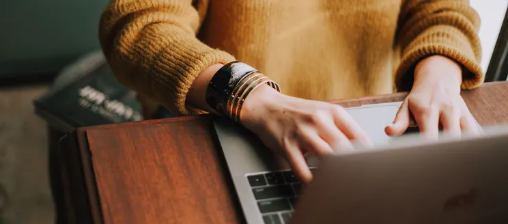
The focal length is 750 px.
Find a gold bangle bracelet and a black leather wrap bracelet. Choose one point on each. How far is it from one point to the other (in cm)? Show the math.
Gold bangle bracelet: at (244, 93), depth ≈ 80.7 cm
Black leather wrap bracelet: at (225, 85), depth ≈ 81.5 cm
Gap in the image plane ≈ 2.3 cm
Depth gap = 81.5 - 80.7 = 0.8 cm
Distance = √(gap in the image plane² + depth gap²) = √(2.3² + 0.8²) = 2.4 cm
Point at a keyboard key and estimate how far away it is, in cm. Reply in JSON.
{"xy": [272, 192], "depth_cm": 72.6}
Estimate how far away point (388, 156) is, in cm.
56.5
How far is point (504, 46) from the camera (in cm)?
120.7
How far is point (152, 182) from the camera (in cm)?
72.7
